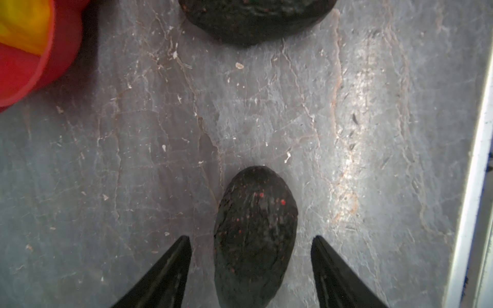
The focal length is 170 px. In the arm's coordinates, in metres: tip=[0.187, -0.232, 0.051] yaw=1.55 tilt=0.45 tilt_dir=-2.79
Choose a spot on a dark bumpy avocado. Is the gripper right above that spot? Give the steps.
Dark bumpy avocado: at (257, 213)
Going straight down, the gripper lands at: (247, 248)
Offset right in the image ≈ 0.007 m
Offset up in the image ≈ 0.021 m
Image right, in the arm's axes = (cos(yaw), sin(yaw)) = (cos(1.55), sin(1.55)) = (0.021, 1.000)
Image up, in the arm's axes = (-sin(yaw), cos(yaw)) = (-1.000, 0.021)
Move = offset right * image right + offset up * image up = 0.007 * (0.021, 1.000) + 0.021 * (-1.000, 0.021) = (-0.021, 0.007) m
New position = tip + move = (0.187, -0.232) + (-0.021, 0.007) = (0.166, -0.225) m
Length of the move = sqrt((-0.021)^2 + 0.007^2) = 0.022 m
Lined up (within 0.02 m)? 0.022 >= 0.02, so no
